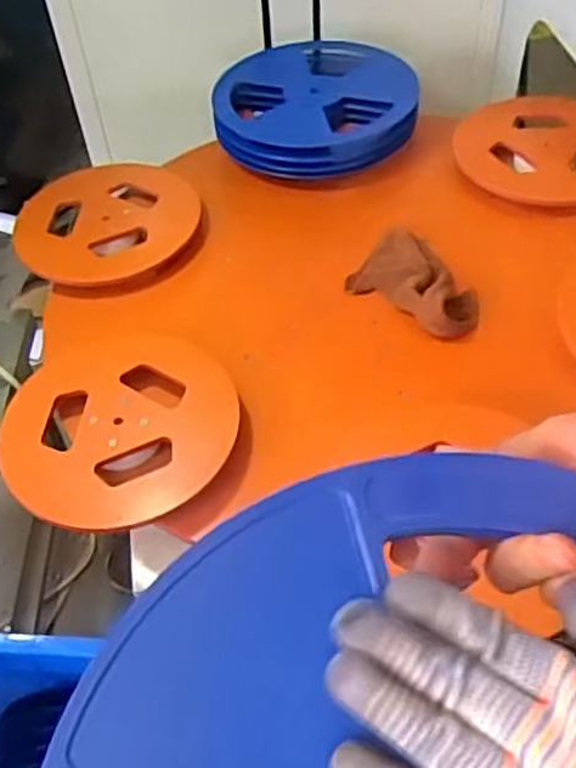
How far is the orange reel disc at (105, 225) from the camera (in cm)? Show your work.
Edges: (13, 238), (202, 211)
Physical size ≈ 28.8 cm
Size in the image = √((202 − 13)² + (238 − 211)²) = 191 px
Focal length ≈ 770 px
Depth = focal length × physical size / size in the image = 770 × 28.8 / 191 = 116.1 cm
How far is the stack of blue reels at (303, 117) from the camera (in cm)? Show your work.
Edges: (212, 110), (418, 110)
Physical size ≈ 33.8 cm
Size in the image = 418 − 212 = 206 px
Depth = focal length × physical size / size in the image = 770 × 33.8 / 206 = 126.3 cm
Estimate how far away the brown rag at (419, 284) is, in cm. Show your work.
Edges: (360, 266), (476, 326)
Physical size ≈ 17.1 cm
Size in the image = √((476 − 360)² + (326 − 266)²) = 131 px
Depth = focal length × physical size / size in the image = 770 × 17.1 / 131 = 100.5 cm
